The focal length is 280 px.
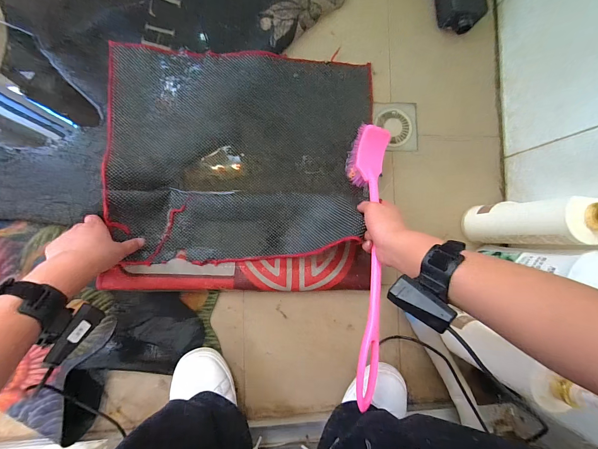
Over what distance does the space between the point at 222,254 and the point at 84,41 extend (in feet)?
1.506

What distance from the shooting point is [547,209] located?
0.400 m

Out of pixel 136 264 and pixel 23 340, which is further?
pixel 136 264

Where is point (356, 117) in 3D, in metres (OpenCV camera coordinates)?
(0.116, -0.214, 0.559)

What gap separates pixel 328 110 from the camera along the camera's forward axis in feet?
1.816

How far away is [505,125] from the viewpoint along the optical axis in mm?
582

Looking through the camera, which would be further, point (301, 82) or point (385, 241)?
point (301, 82)

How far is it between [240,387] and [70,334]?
305mm

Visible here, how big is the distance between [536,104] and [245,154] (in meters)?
0.549

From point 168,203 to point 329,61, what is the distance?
415 mm

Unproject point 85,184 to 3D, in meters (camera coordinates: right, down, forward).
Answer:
(-0.371, -0.070, 0.484)

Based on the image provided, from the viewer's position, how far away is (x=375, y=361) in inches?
15.59

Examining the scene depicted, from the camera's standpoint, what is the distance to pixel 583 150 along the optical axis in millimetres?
446

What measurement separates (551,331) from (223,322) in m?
0.460

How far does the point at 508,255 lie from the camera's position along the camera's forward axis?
0.489m

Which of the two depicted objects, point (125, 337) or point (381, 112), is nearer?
point (125, 337)

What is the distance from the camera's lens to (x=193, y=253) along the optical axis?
0.502 metres

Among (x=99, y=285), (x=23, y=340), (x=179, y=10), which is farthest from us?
(x=179, y=10)

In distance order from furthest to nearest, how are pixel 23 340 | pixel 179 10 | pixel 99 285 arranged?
pixel 179 10, pixel 99 285, pixel 23 340

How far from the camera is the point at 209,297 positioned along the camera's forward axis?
1.666 ft

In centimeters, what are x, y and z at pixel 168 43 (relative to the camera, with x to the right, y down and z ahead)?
(-24.5, -34.0, 52.4)

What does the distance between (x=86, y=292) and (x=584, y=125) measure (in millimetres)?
870

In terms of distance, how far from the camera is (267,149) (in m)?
0.537
